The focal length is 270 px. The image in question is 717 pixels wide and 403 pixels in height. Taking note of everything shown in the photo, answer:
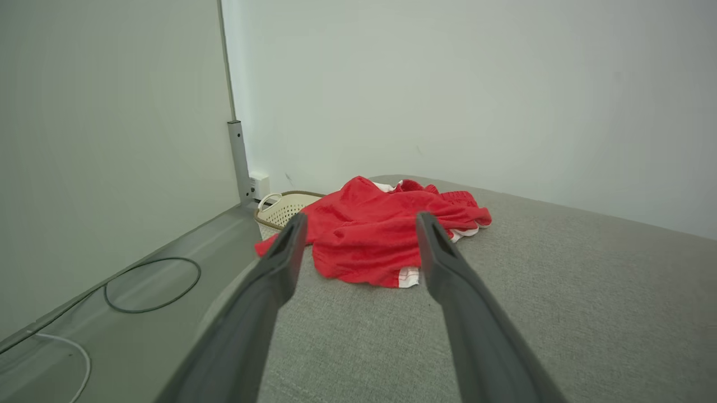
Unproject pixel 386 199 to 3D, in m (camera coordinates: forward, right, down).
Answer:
(0.411, 0.044, -0.018)

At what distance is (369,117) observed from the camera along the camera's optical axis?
2.437 feet

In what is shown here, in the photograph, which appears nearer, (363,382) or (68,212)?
(363,382)

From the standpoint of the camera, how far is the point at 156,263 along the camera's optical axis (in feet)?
2.68

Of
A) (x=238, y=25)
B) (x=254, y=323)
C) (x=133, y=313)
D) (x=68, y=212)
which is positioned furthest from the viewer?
(x=238, y=25)

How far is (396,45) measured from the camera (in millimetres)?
650

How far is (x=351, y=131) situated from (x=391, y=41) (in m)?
0.25

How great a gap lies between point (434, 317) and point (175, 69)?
0.83m

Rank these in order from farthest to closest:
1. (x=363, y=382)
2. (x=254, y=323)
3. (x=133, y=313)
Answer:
(x=133, y=313) → (x=363, y=382) → (x=254, y=323)

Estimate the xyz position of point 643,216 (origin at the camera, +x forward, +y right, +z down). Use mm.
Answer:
(549, 615, 12)

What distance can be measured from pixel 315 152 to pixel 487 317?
2.761ft

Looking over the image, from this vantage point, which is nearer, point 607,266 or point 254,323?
point 254,323

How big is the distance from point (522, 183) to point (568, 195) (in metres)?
0.10

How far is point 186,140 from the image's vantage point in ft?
2.46

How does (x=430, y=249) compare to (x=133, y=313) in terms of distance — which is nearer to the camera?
(x=430, y=249)

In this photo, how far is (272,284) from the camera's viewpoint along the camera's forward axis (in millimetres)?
75

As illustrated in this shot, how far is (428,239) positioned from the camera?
0.292 feet

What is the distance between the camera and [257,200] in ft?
3.22

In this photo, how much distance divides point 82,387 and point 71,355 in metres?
0.10

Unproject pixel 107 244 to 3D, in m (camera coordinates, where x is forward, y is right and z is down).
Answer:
(0.631, -0.605, 0.081)

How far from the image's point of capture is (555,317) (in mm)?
242

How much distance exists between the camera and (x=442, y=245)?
0.09 meters

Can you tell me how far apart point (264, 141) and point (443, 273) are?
3.158 ft
